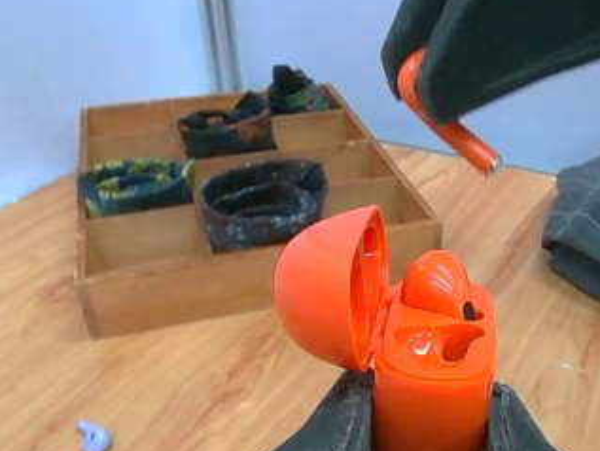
**The surface at column 538, row 290 closer than the surface at column 530, row 36? Write 1 for yes and 0 for no.**
0

**Distance from camera: which is greater, the surface at column 432, row 296 or the surface at column 23, row 258?**
surface at column 23, row 258

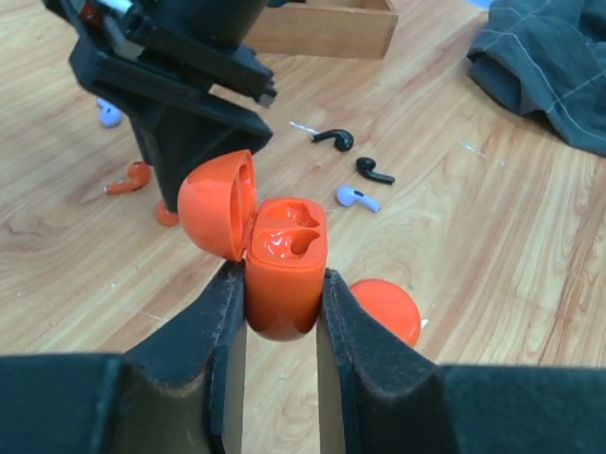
**The surface at column 114, row 56 closer than the surface at column 506, row 214? Write 1 for yes and 0 for no.**
1

**Distance from camera: which is greater, the surface at column 399, row 380 or the surface at column 408, row 135?**
surface at column 408, row 135

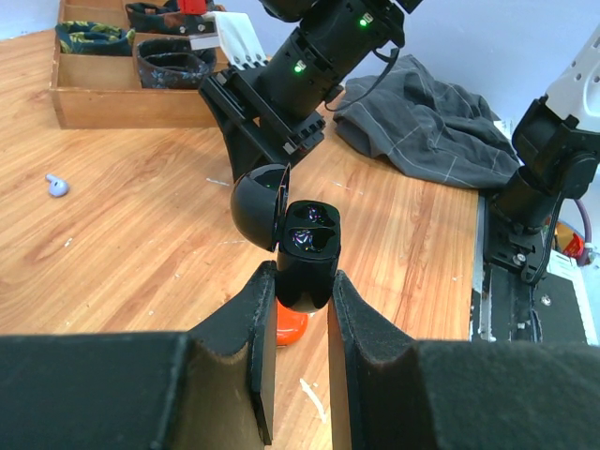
**The surface at column 562, row 365 closer than the surface at column 570, row 34? Write 1 for yes and 0 for no.**
1

**Distance from camera: which is greater, the surface at column 558, row 250 or the surface at column 575, row 23?**
surface at column 575, row 23

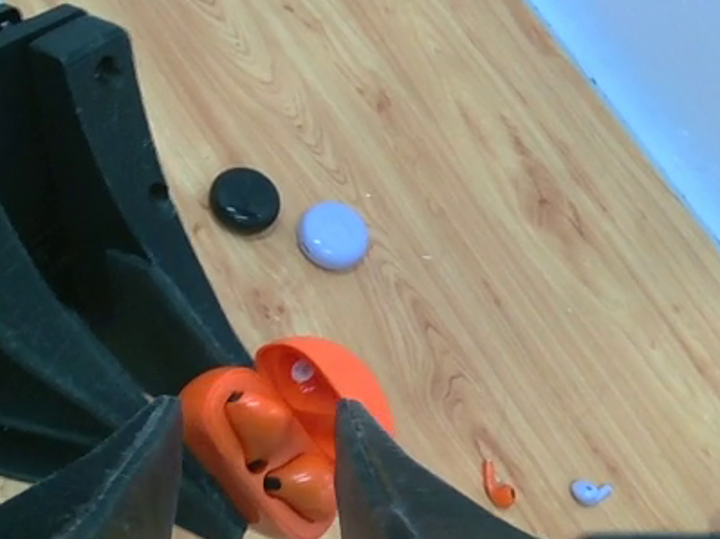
**The surface at column 464, row 163 closer than the surface at column 217, row 127? Write 1 for yes and 0 for no.**
0

**Distance from camera: which is greater, the surface at column 165, row 157 or the surface at column 369, row 141?**
surface at column 369, row 141

